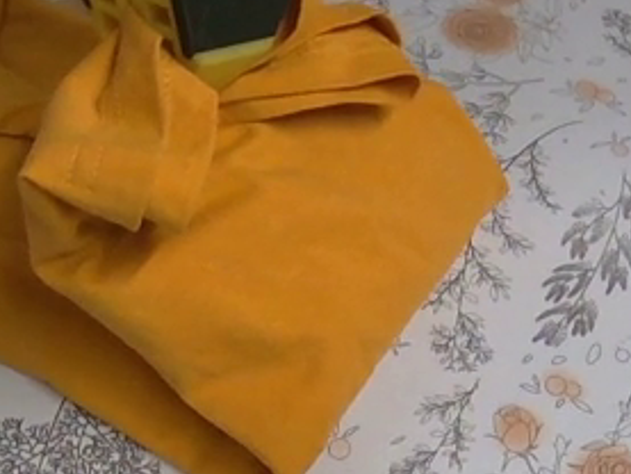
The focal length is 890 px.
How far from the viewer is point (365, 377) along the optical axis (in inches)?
11.69

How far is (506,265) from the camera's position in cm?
36.9

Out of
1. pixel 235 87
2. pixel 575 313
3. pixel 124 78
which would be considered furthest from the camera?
pixel 575 313

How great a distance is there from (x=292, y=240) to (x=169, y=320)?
5.0 cm

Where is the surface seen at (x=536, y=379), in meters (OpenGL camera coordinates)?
(0.084, -0.054, -0.333)

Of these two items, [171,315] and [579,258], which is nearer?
[171,315]

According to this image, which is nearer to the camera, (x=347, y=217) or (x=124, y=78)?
(x=124, y=78)

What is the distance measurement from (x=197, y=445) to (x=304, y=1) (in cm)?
16.2

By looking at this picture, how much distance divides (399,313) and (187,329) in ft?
0.262

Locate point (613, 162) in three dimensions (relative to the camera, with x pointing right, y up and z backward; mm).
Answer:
(137, 33, -413)

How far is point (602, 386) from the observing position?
0.332 m

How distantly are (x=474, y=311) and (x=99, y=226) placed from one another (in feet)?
0.512

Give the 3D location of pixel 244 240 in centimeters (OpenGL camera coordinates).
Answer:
(-2.2, -0.2, -28.4)

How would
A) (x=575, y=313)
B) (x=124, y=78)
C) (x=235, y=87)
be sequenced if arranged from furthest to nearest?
(x=575, y=313), (x=235, y=87), (x=124, y=78)

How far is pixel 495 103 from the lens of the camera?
43.7cm

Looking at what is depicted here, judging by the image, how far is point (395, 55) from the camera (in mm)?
322

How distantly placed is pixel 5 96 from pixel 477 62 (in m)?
0.227

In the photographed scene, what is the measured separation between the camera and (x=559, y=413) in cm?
32.4

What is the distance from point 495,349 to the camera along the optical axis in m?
0.341

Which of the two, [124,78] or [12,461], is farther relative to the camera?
[12,461]

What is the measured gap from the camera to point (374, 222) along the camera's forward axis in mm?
310

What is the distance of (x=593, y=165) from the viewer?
16.19 inches

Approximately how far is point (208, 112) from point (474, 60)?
0.232 metres
